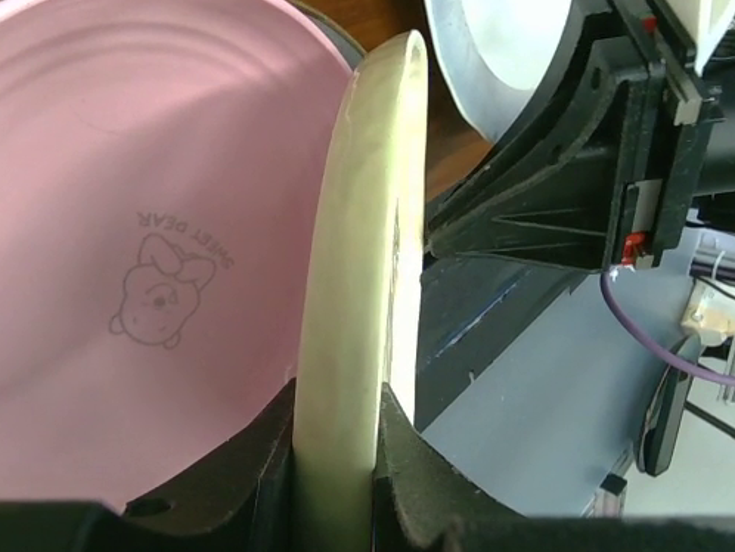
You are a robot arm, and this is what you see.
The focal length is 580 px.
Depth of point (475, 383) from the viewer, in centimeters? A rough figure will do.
The depth is 41 centimeters.

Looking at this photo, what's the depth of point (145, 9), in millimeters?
About 154 millimeters from the camera.

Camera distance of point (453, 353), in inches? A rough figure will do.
15 inches, roughly.

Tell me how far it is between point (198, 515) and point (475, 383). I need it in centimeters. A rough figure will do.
Around 37 centimeters.

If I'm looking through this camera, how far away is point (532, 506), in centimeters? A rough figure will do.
57 centimeters or so.

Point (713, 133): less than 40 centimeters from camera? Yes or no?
Yes

